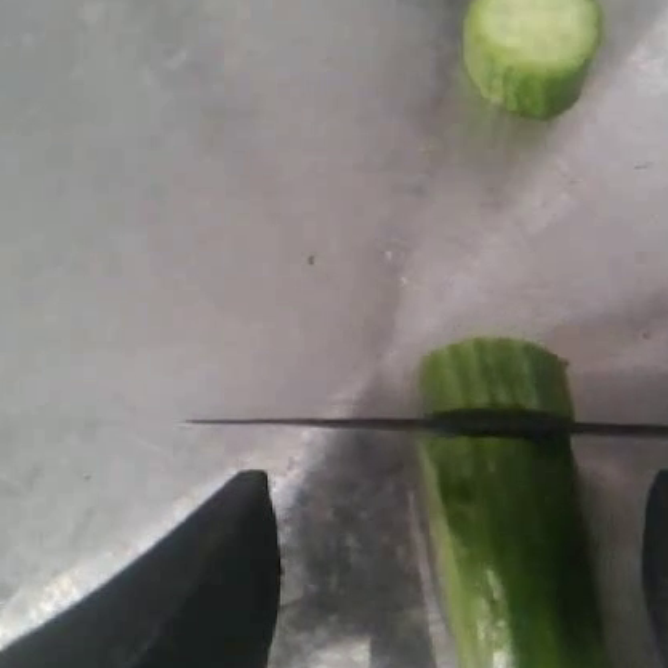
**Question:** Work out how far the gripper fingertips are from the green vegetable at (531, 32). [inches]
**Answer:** The green vegetable at (531, 32) lies roughly 3.6in from the fingertips.

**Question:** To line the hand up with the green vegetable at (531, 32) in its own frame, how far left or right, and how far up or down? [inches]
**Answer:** Aligning the claw with the green vegetable at (531, 32) in the tool frame takes 0.5in right and 2.8in up.

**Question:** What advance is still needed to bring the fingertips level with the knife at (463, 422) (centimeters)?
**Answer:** Ignoring sideways offset, the knife at (463, 422) is ahead of the fingertips along the approach axis by 1.8cm.

